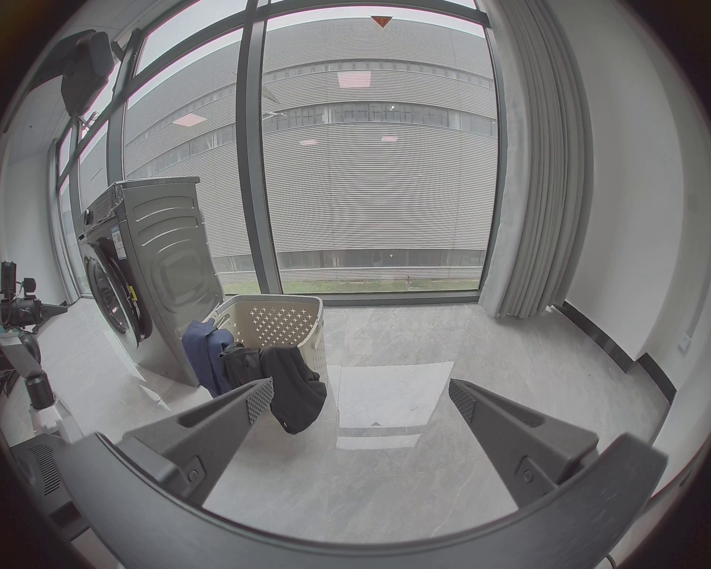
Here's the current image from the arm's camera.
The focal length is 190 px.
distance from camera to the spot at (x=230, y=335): 50.2cm.
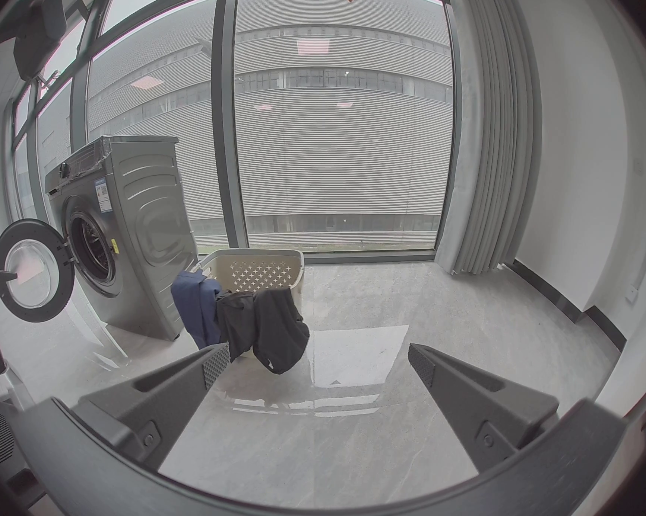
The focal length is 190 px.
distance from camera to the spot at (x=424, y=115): 98.3cm.
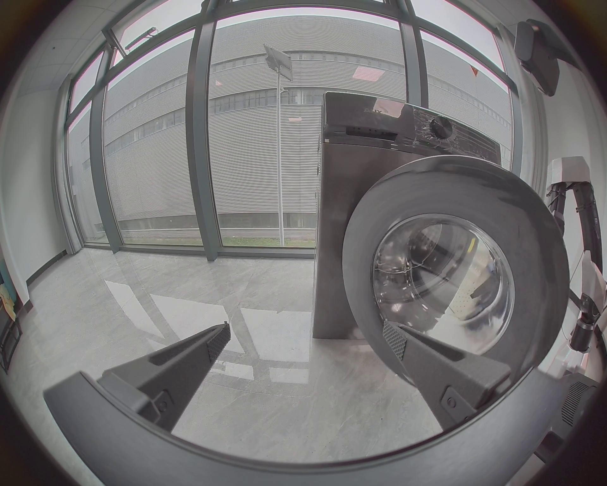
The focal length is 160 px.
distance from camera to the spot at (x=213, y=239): 119.9cm.
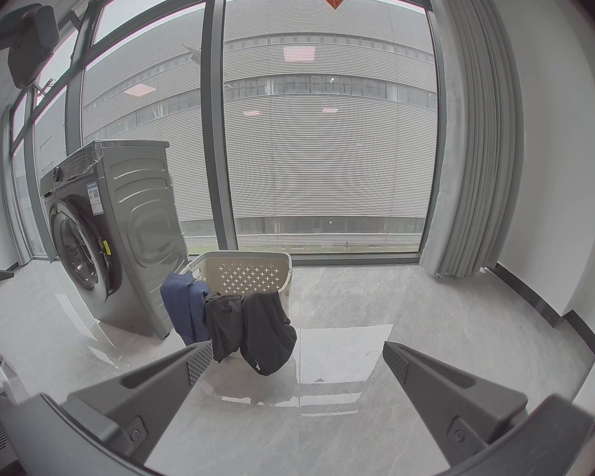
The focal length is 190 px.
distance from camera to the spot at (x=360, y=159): 112.0cm.
